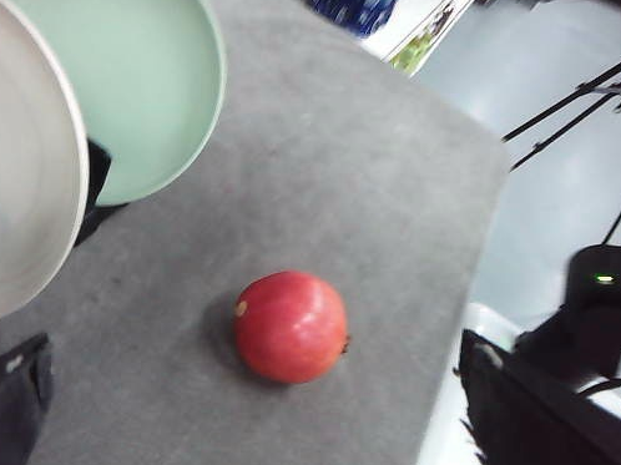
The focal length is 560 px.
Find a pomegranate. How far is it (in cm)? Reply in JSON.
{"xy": [289, 324], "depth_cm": 38.7}
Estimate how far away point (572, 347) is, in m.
0.485
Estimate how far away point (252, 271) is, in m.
0.493
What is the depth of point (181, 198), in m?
0.520
